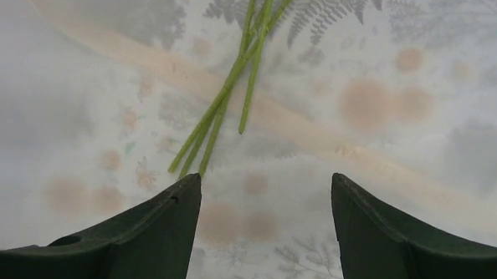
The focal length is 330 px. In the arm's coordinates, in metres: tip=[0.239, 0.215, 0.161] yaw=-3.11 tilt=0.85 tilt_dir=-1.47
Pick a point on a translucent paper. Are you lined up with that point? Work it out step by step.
Translucent paper: pixel (397, 77)
Spot straight below the gripper: (281, 157)
Offset right in the picture ≈ 0.101 m
Offset up in the picture ≈ 0.071 m
Picture right, in the arm's axes = (cos(yaw), sin(yaw)) = (cos(-3.11), sin(-3.11)) = (-1.000, -0.032)
Picture up, in the arm's axes = (-sin(yaw), cos(yaw)) = (0.032, -1.000)
Move = offset right * picture right + offset up * picture up = 0.101 * (-1.000, -0.032) + 0.071 * (0.032, -1.000) = (-0.099, -0.074) m
Target = tip + move = (0.239, 0.215) + (-0.099, -0.074) = (0.140, 0.141) m
Distance to move = sqrt((-0.099)^2 + (-0.074)^2) = 0.124 m
Lined up (within 0.02 m)? 0.124 >= 0.02, so no
